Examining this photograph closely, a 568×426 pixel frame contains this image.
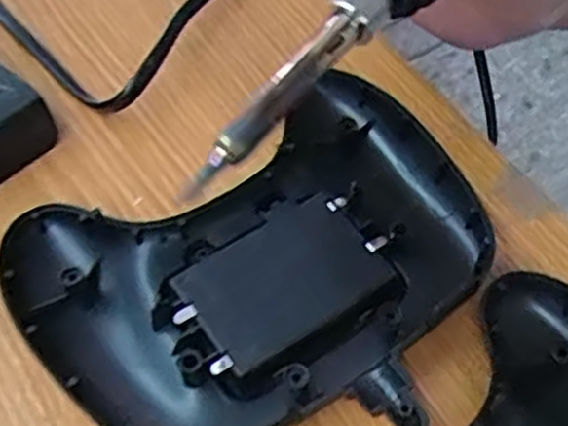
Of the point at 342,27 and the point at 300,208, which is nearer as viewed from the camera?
the point at 342,27

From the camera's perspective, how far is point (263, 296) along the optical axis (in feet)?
0.675

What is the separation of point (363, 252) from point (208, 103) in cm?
8.2

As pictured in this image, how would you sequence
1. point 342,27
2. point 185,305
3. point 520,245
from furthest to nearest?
point 520,245 → point 185,305 → point 342,27

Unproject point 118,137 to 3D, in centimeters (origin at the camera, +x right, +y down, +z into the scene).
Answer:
(-5.2, -2.4, 25.0)

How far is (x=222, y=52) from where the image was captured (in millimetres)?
277

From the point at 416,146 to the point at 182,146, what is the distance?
2.93 inches

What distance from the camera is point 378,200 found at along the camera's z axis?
22.9 centimetres

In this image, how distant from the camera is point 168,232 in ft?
0.706

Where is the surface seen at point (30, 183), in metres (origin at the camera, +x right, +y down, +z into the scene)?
(-0.078, -0.009, 0.246)

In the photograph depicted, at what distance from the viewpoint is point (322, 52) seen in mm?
176

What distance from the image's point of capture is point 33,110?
0.241 metres

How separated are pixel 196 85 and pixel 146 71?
0.062 feet

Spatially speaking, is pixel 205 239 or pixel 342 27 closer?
pixel 342 27

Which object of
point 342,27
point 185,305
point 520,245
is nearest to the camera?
point 342,27

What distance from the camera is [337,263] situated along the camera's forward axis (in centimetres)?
21.2

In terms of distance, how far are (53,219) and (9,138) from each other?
0.037 meters

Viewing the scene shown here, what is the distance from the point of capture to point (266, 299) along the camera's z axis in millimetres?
205

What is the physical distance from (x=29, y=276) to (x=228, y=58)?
10.7 cm

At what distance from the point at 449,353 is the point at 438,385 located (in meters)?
0.010

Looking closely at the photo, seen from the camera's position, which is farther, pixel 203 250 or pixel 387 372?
pixel 203 250

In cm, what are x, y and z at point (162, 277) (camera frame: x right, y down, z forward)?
(-3.3, 1.8, 21.6)

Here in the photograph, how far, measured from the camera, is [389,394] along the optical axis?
0.188 metres
